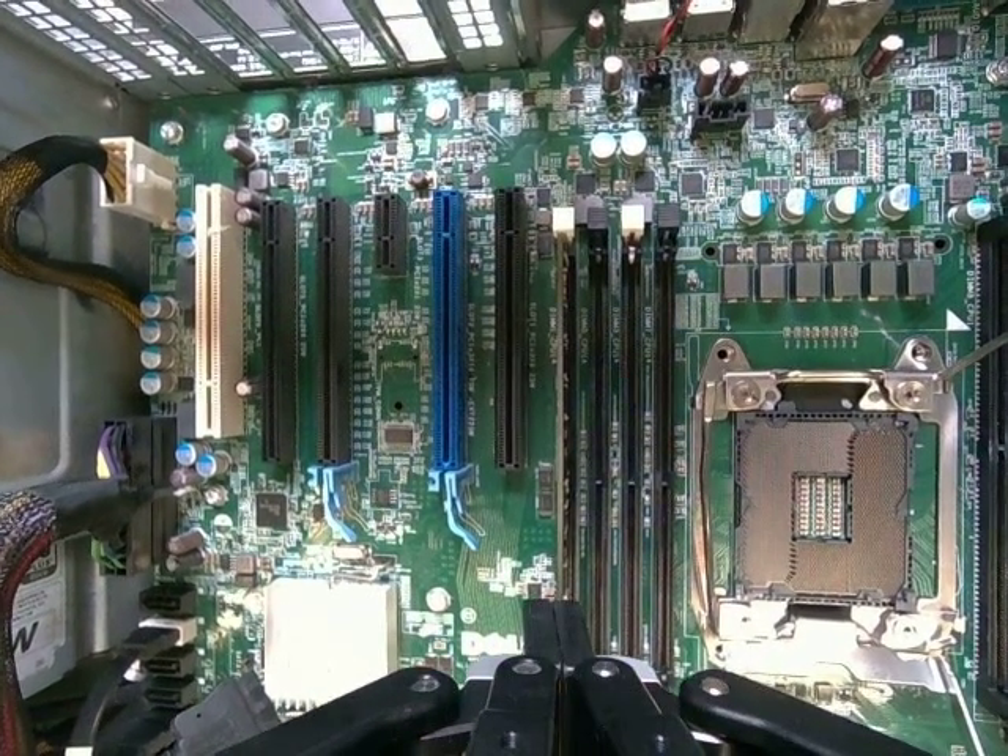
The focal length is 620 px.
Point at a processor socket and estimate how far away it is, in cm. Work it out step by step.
Pixel: (827, 504)
Endpoints: (826, 416), (826, 602)
Size in the image = 602 − 416 = 186 px
True size ≈ 5.7 cm
Distance = focal length × true size / size in the image = 620 × 5.7 / 186 = 19.0 cm
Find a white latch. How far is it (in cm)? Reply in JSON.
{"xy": [566, 221], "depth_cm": 18.5}
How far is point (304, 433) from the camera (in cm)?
21.7
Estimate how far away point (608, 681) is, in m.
0.097
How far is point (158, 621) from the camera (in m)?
0.222
